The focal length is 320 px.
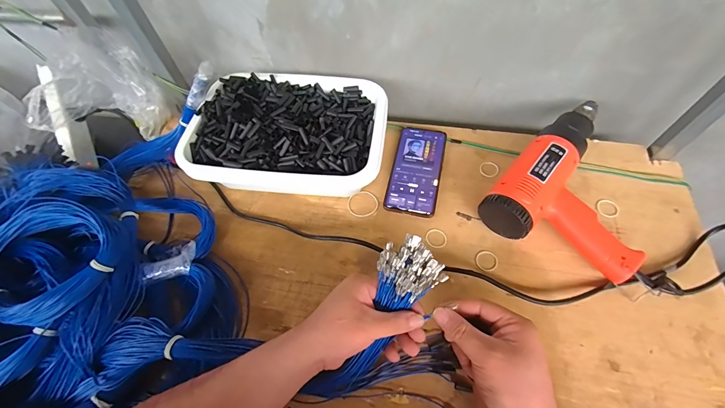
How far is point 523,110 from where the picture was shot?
1.924 feet

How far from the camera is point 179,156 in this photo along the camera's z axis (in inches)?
18.26

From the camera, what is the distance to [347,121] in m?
0.504

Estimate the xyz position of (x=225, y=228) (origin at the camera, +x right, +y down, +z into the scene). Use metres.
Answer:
(-0.213, 0.037, 0.503)

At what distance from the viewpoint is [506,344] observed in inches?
11.88

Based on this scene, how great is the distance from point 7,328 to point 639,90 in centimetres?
94.8

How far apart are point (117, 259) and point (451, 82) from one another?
57.2 cm

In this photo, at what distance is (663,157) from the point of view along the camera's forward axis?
51.6 centimetres

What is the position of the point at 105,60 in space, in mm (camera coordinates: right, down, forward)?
(-428, -239, 541)

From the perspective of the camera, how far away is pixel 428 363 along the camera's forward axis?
38.1 cm

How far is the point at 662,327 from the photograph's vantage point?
15.40 inches

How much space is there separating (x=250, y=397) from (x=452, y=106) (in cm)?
55.3

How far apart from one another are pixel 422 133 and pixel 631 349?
1.316 feet

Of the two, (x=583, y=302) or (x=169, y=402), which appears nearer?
(x=169, y=402)

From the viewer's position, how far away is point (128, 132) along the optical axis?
0.750 m

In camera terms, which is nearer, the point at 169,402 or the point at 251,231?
the point at 169,402

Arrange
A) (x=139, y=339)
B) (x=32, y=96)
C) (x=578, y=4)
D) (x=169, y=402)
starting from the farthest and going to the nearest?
1. (x=32, y=96)
2. (x=578, y=4)
3. (x=139, y=339)
4. (x=169, y=402)

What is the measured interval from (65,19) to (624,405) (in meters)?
0.952

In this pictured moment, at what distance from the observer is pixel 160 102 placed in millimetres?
585

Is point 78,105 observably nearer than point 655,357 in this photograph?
No

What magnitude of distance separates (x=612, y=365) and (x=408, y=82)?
1.649ft

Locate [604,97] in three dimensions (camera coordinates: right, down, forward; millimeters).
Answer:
(403, -178, 540)

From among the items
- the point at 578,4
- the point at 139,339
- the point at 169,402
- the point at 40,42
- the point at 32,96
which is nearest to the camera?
the point at 169,402
